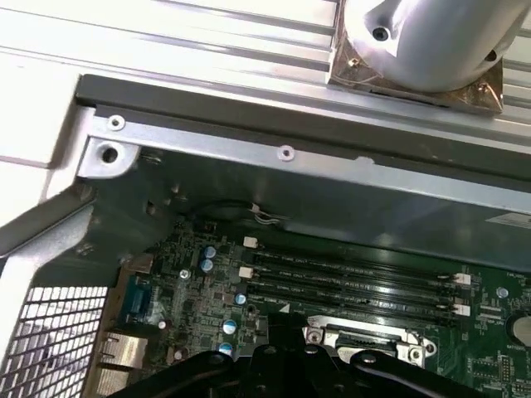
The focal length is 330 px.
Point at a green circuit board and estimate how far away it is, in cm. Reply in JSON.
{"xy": [461, 306], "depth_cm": 21.6}
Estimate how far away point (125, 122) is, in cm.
9.5
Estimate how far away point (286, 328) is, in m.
0.14
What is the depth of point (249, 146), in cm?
9.5
